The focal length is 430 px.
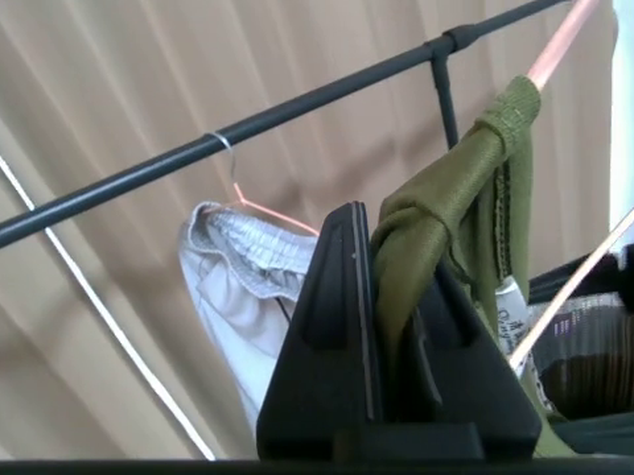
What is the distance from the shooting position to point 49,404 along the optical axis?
744mm

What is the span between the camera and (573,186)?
1091mm

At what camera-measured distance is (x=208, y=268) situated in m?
0.65

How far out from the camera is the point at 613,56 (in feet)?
3.16

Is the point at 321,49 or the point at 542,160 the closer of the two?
the point at 321,49

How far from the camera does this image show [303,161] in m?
0.81

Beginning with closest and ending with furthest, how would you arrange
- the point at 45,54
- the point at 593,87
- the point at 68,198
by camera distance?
the point at 68,198 < the point at 45,54 < the point at 593,87

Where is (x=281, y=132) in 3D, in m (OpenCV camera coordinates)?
(-0.062, -0.188, 0.772)

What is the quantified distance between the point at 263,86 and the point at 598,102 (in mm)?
830

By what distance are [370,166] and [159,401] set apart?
0.61 metres

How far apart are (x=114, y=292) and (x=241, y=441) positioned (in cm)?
45.9

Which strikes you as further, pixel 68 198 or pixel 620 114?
pixel 620 114

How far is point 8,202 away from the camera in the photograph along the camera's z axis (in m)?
0.62

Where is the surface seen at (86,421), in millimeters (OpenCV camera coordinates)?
(-418, 335, 798)

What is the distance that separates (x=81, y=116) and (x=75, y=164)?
71mm

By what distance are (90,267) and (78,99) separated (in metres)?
0.25

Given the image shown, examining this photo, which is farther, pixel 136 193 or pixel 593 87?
pixel 593 87

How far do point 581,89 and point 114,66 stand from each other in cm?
98.9

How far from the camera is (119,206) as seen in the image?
718 mm

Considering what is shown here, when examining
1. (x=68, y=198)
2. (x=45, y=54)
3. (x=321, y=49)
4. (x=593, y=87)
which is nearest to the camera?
(x=68, y=198)

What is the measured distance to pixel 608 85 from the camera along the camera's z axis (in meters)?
0.99

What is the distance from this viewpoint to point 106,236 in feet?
2.29

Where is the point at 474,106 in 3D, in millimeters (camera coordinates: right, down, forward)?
(347, -289, 926)
